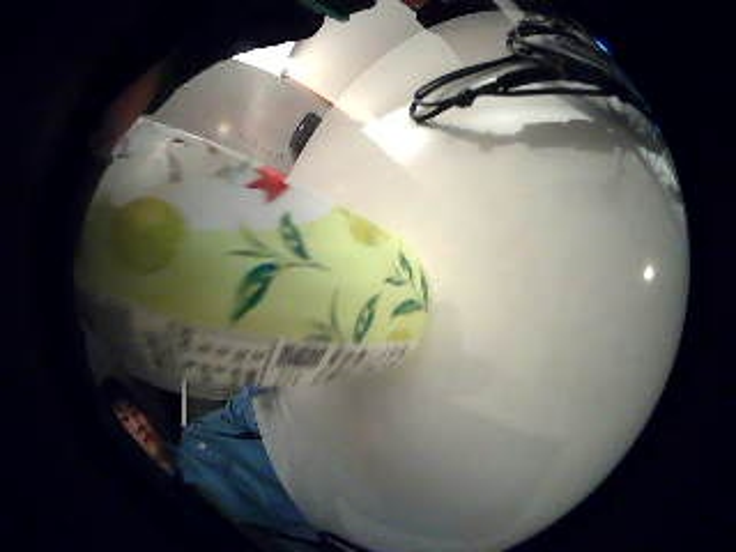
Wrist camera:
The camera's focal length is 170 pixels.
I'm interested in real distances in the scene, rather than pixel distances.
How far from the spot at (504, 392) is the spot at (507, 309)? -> 2.2 centimeters.
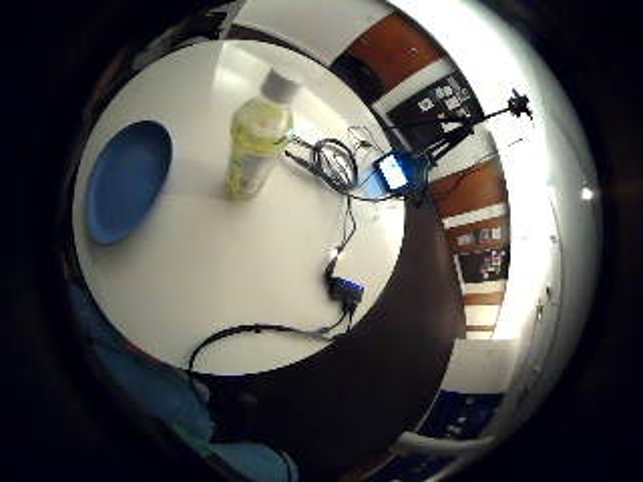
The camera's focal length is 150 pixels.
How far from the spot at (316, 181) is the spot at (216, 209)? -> 21.9 centimeters.
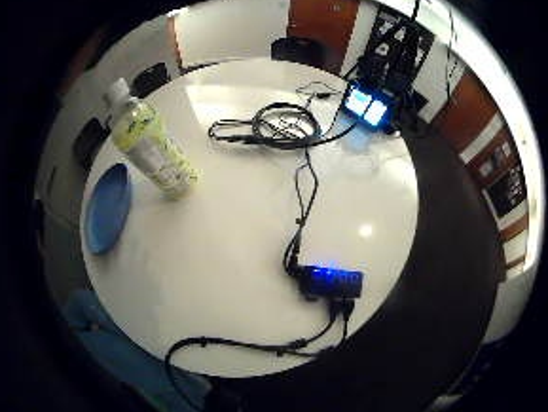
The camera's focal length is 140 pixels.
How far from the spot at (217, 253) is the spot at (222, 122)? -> 30.3 centimeters.
